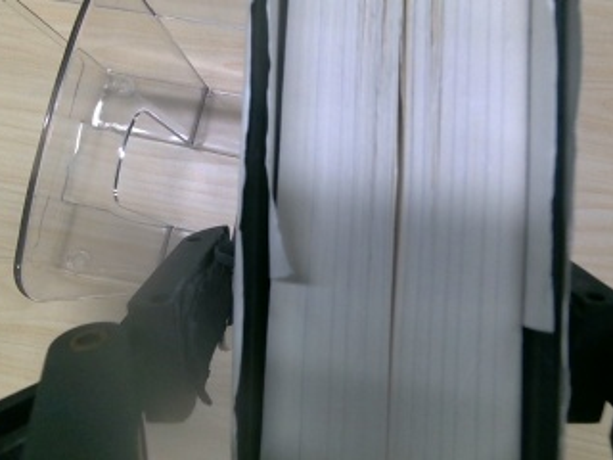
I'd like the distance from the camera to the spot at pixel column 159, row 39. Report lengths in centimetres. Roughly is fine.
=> 25
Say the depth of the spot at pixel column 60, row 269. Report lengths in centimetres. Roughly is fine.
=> 29
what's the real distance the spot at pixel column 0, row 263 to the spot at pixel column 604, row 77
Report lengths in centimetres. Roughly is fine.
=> 42
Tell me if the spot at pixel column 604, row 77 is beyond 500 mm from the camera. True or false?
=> False.
